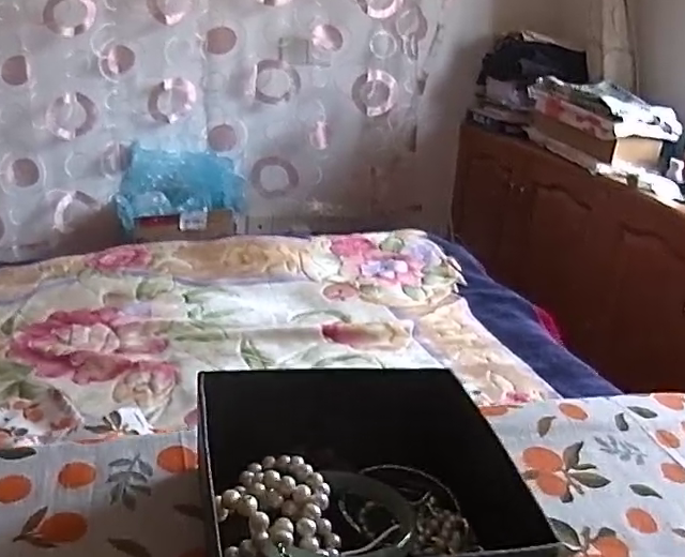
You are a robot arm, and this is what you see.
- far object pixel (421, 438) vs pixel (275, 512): Pixel (421, 438)
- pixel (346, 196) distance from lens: 2.2 m
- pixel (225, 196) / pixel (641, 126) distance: 1.2 m
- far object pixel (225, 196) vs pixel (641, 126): Pixel (225, 196)
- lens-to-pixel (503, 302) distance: 1.3 m
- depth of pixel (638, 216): 1.6 m
